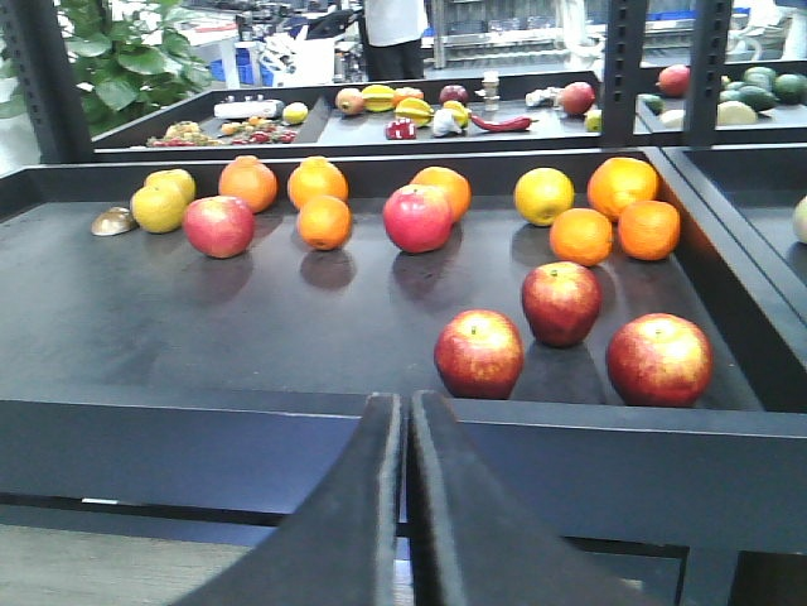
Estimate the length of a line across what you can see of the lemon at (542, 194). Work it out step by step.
Real size ≈ 8.2 cm
Endpoints: (520, 214), (565, 175)
Size in pixels = √((565 - 520)² + (214 - 175)²) = 60 px
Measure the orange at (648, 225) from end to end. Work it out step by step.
Real size ≈ 7.3 cm
Endpoints: (648, 201), (648, 260)
Size in pixels = 260 - 201 = 59 px
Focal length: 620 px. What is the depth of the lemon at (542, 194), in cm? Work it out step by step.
Depth = focal length · real size / size in pixels = 620 · 8.2 / 60 = 84.7 cm
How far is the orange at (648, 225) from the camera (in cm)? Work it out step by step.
Depth = focal length · real size / size in pixels = 620 · 7.3 / 59 = 76.7 cm
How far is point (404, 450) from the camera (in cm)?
11.1
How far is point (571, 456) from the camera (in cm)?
41.4
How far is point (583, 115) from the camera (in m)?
1.542
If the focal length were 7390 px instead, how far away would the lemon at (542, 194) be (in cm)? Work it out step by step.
Depth = focal length · real size / size in pixels = 7390 · 8.2 / 60 = 1010.0 cm
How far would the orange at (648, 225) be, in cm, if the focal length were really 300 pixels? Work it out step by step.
Depth = focal length · real size / size in pixels = 300 · 7.3 / 59 = 37.1 cm
